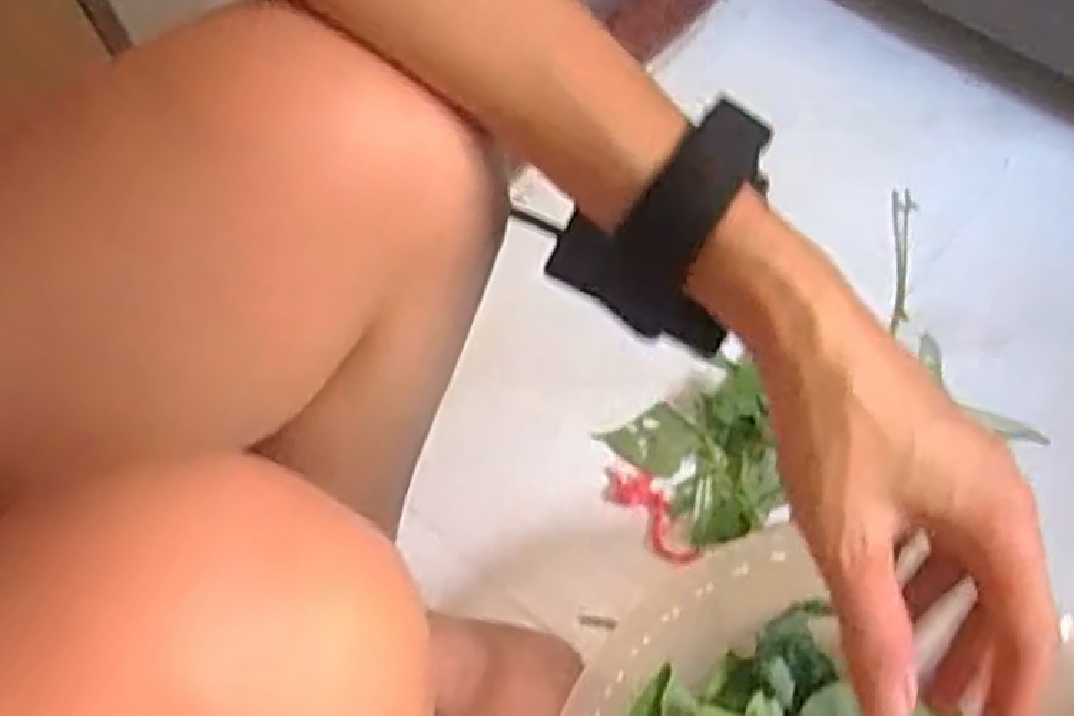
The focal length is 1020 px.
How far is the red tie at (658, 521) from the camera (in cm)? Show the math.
Edge pixels: (608, 466), (693, 562)
Real size: about 8.6 cm
Size in the image = sqrt((693 - 608)^2 + (562 - 466)^2) = 128 px
Depth = focal length * real size / size in the image = 1020 * 8.6 / 128 = 68.5 cm
